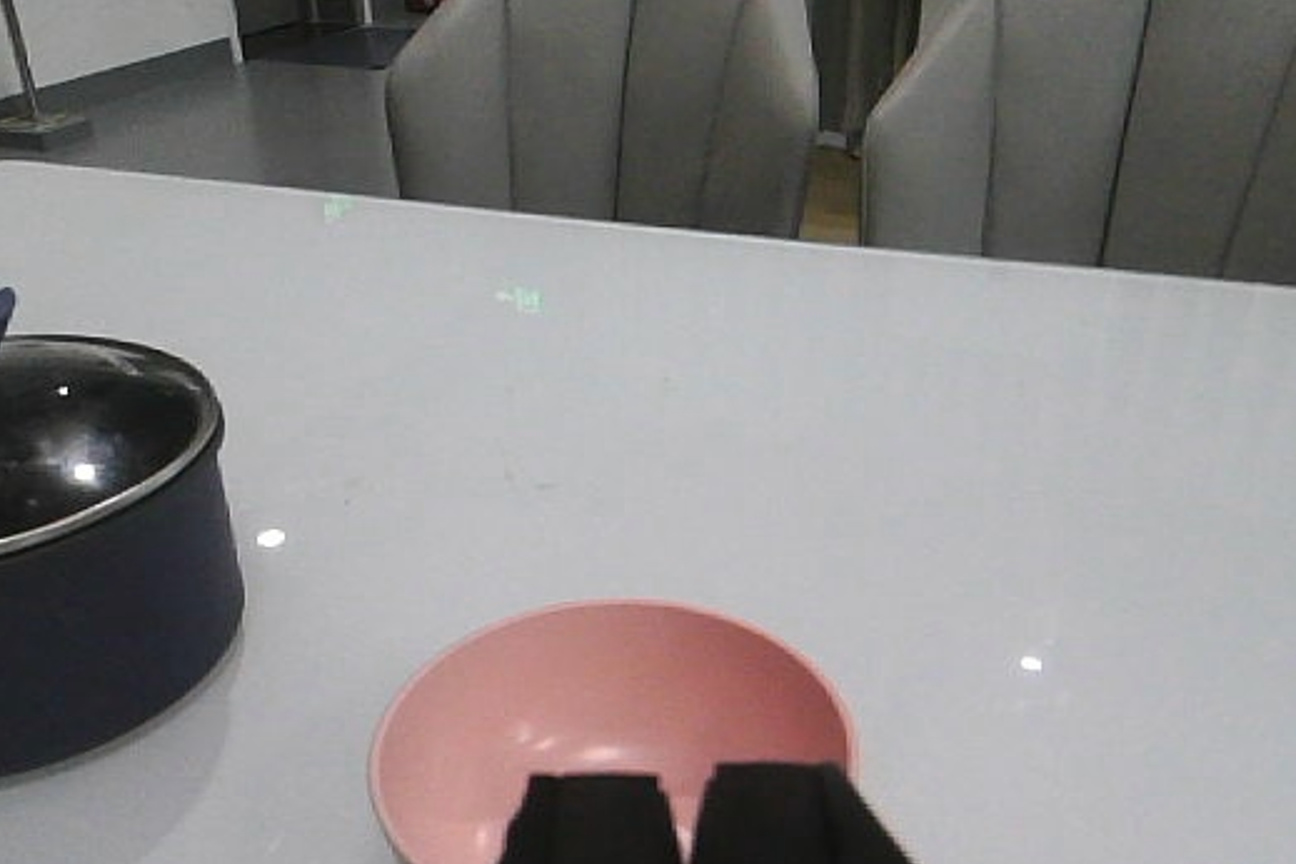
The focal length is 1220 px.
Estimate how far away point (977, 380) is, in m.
0.69
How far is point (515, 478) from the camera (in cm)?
59.6
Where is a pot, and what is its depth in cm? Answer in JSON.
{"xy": [51, 555], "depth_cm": 38.0}
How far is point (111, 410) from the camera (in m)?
0.44
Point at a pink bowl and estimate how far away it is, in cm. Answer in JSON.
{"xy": [583, 687], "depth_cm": 39.9}
